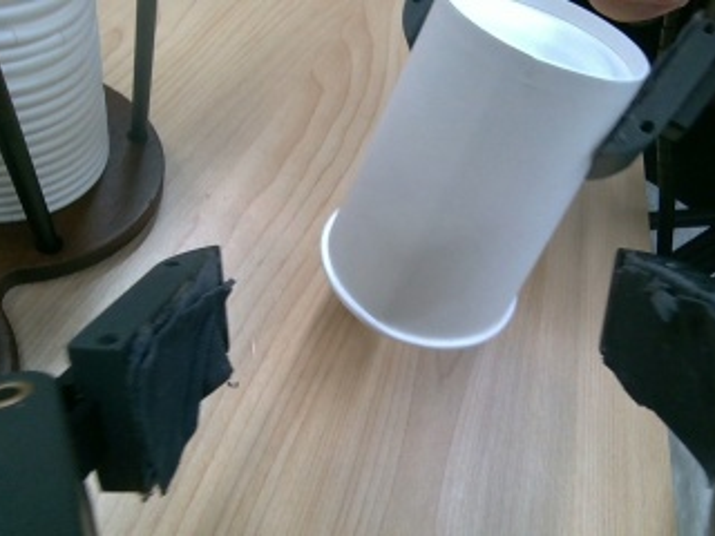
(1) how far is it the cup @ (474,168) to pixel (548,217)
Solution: about 2.8 cm
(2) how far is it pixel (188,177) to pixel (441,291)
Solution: about 14.0 cm
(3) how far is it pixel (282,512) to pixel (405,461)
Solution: about 5.1 cm
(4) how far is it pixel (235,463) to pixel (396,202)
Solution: about 10.6 cm
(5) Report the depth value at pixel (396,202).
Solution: about 13.9 cm
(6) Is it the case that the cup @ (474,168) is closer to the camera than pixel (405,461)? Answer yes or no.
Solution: yes
